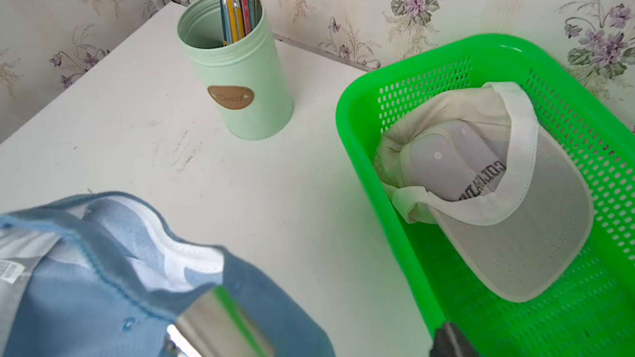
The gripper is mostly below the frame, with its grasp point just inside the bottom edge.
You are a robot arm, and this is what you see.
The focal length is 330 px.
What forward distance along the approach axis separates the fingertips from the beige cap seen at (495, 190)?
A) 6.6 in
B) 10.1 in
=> B)
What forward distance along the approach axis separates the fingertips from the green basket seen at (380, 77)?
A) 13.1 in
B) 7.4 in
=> A)
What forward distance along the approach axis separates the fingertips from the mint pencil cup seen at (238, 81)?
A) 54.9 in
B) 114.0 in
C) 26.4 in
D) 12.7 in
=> D)
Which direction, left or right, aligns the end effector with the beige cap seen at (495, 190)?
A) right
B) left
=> A)
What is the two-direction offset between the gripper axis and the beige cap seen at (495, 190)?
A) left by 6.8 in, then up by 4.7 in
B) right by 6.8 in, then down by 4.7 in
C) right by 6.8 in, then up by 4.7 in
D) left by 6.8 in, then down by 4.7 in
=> B)
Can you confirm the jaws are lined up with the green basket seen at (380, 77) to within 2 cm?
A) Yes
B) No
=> B)
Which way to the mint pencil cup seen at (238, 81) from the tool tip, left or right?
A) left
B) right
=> A)
